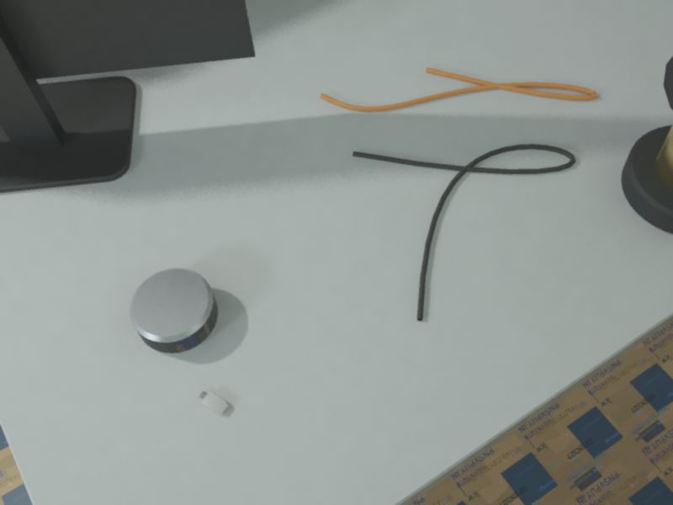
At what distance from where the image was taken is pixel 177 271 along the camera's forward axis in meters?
0.76

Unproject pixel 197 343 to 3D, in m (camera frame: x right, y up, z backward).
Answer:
(-0.140, -0.092, -0.742)

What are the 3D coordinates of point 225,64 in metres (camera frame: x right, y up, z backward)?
(-0.145, 0.247, -0.967)

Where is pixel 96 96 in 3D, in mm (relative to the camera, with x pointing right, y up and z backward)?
(-305, 198, -935)

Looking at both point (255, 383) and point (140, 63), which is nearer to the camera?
point (255, 383)

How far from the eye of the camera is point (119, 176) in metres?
0.87

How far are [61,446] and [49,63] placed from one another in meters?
0.41

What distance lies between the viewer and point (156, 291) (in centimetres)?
74.6

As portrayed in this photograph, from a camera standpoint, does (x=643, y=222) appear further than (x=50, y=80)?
No

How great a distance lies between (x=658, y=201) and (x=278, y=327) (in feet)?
1.37

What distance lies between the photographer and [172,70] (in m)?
0.97

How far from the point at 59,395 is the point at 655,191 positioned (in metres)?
0.65

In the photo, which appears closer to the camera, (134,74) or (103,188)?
(103,188)

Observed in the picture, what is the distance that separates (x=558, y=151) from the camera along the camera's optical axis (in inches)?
33.59

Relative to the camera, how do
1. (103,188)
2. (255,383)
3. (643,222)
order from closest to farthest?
(255,383)
(643,222)
(103,188)

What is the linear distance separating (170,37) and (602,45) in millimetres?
544

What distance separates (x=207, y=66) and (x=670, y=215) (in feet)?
1.94

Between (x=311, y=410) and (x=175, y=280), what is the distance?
19.2cm

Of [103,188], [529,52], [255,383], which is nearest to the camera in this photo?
[255,383]

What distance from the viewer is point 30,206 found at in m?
0.86

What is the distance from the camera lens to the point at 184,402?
718 mm

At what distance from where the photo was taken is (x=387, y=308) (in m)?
0.76

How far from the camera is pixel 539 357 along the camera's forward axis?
0.72m
